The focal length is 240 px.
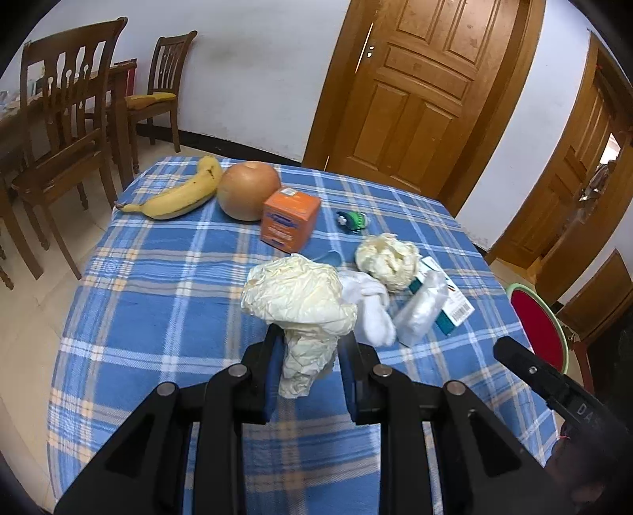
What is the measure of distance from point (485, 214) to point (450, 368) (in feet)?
4.509

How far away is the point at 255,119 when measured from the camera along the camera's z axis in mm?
1278

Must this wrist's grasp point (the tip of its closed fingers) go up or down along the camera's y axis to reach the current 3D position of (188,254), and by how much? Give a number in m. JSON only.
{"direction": "up", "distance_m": 0.042}

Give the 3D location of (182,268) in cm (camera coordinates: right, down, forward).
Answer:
(-11.9, 0.6, 19.8)

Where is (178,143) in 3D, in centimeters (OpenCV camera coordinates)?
(-97.7, -85.5, 140.4)

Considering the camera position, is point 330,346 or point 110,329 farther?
point 110,329

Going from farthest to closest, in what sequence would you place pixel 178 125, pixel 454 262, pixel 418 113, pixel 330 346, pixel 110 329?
1. pixel 178 125
2. pixel 418 113
3. pixel 454 262
4. pixel 110 329
5. pixel 330 346

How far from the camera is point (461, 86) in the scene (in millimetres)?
920

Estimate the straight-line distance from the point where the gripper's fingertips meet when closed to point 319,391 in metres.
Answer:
0.065

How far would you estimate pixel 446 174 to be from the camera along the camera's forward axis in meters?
1.307

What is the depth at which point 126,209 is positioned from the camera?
215 millimetres

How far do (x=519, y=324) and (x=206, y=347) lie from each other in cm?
41.4

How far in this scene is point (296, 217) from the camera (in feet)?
0.709

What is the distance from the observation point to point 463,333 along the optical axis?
230mm

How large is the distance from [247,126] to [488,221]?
1.601 metres

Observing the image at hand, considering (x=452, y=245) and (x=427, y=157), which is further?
(x=427, y=157)

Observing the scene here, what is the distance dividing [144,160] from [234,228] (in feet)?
5.493

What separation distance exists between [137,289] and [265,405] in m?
0.174

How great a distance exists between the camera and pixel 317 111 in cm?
114.3

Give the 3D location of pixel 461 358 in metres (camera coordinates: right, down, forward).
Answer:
(0.155, 0.100, 0.206)

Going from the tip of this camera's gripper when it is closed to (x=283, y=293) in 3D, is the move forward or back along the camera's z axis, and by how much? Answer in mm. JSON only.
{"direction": "back", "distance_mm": 31}

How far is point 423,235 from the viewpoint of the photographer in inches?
13.80

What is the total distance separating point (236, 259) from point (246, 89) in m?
1.432

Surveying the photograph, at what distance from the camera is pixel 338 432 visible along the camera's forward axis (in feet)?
0.458

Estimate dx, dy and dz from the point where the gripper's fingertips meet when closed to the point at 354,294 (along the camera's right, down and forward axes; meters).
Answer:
(0.032, -0.010, 0.053)

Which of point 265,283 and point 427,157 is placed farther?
point 427,157

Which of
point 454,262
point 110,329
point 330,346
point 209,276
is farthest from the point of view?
point 454,262
